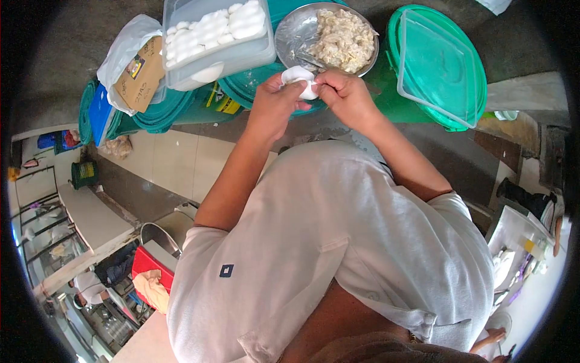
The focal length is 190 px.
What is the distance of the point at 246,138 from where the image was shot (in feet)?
0.892

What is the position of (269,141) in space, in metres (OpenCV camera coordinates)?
(-0.038, -0.055, 0.294)

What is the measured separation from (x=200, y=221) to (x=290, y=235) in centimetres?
20.7

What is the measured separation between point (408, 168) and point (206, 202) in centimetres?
36.7

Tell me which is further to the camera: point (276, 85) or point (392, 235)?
point (276, 85)

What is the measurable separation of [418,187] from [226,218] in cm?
34.4

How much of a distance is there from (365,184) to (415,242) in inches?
4.11

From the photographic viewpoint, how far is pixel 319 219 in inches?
8.11

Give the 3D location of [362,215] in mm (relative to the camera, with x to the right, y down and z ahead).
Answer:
(78, 45, 195)

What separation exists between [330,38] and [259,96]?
250 millimetres

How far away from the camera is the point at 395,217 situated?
0.612ft

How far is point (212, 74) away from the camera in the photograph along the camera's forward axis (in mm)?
356

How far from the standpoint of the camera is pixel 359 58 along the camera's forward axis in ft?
1.139

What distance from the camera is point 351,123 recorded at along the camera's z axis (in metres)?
0.271

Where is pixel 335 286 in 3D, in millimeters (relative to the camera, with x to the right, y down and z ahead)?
(39, 103, 147)

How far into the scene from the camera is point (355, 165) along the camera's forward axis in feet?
0.891

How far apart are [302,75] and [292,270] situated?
11.36 inches

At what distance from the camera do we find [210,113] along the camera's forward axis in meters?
0.705

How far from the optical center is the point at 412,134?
45.31 inches
